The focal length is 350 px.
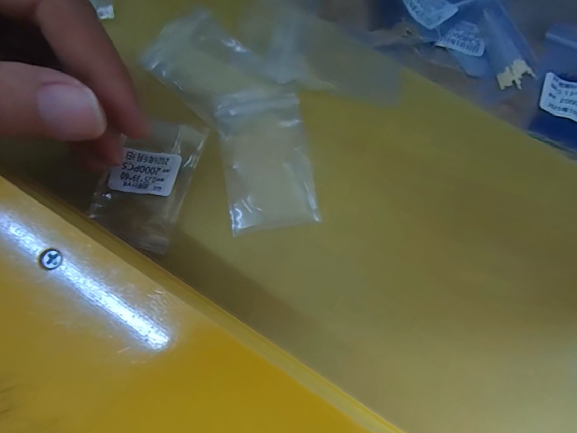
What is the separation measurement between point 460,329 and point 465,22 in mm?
153

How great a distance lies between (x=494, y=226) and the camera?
0.151 meters

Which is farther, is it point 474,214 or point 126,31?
point 126,31

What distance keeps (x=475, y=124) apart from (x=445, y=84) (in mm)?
27

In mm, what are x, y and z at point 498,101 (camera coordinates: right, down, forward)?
(103, -56, 169)

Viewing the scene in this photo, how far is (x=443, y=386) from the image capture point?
13.6 cm

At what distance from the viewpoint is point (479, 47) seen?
0.176 metres

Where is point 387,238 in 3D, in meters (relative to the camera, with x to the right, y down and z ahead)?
(0.043, 0.010, 0.151)

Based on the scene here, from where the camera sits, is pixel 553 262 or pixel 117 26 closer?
pixel 553 262

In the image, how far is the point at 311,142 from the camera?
15.4cm

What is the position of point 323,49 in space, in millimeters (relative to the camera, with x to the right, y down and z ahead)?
(17, -82, 168)

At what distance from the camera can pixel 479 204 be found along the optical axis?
153 millimetres

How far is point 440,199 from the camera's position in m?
0.154

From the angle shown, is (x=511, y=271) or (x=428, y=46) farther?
(x=428, y=46)

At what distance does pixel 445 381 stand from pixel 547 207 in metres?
0.087

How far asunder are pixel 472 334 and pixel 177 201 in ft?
0.444

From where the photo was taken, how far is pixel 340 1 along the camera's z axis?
0.179 m

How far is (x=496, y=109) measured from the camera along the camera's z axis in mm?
167

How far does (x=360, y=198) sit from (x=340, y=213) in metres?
0.011

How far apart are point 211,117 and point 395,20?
108mm

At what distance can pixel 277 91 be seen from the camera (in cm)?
15.9
